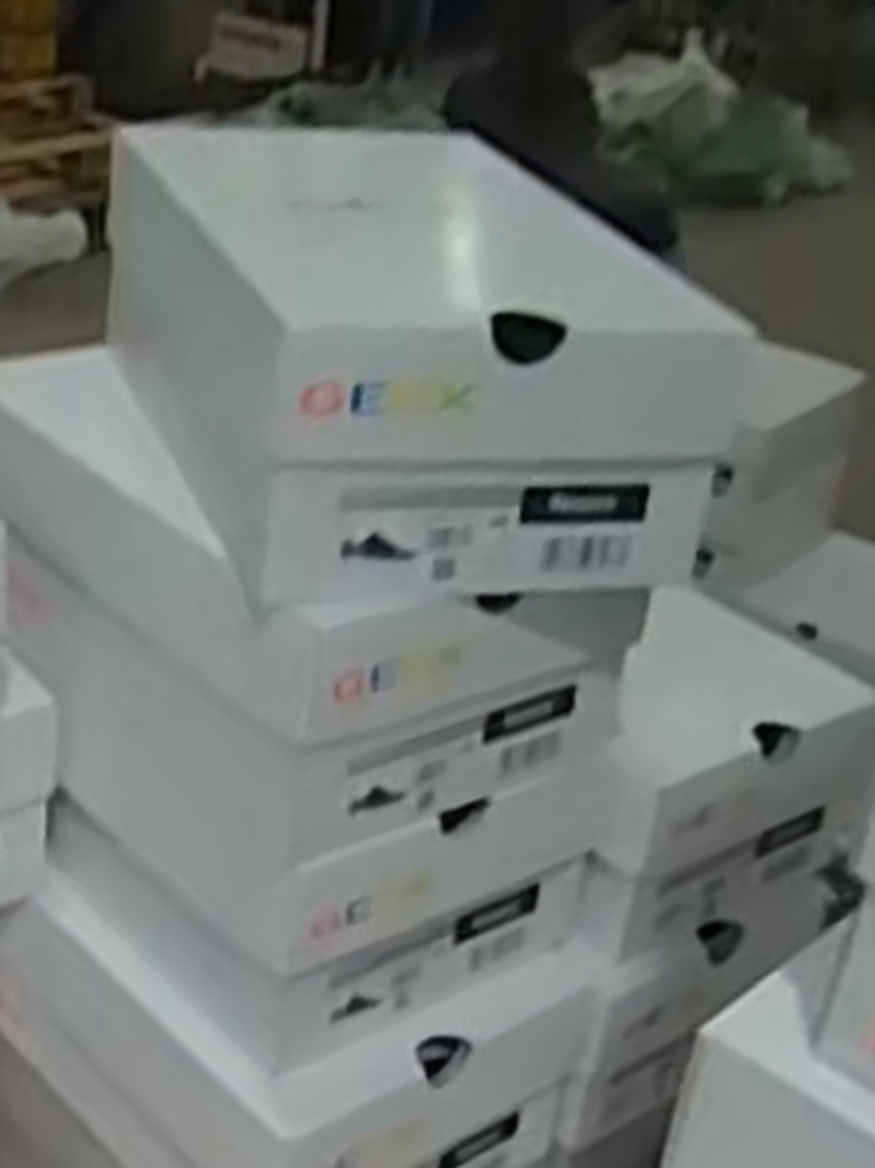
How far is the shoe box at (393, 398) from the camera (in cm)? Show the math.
Endpoints: (108, 344), (756, 344)
Actual size ≈ 27.4 cm
Size in pixels = 756 - 108 = 648 px
Focal length ≈ 1810 px
Depth = focal length · actual size / size in pixels = 1810 · 27.4 / 648 = 76.5 cm
